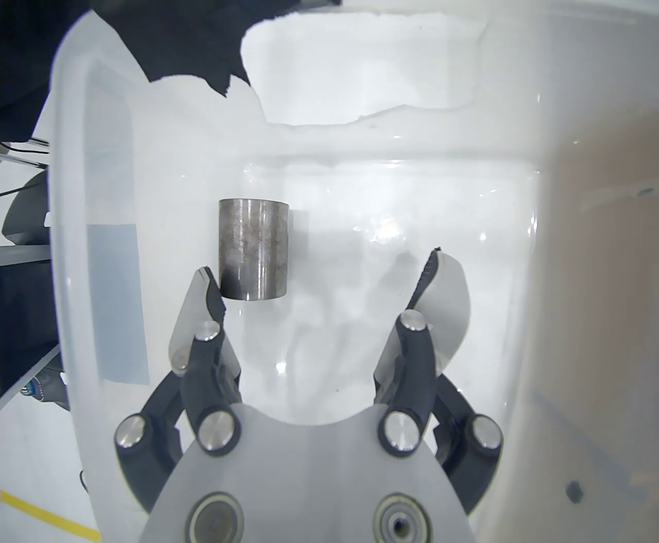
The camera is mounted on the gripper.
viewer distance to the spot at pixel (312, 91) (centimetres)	14.3
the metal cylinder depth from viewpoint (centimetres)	12.1
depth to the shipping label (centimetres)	shipping label not found
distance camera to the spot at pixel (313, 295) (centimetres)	15.5
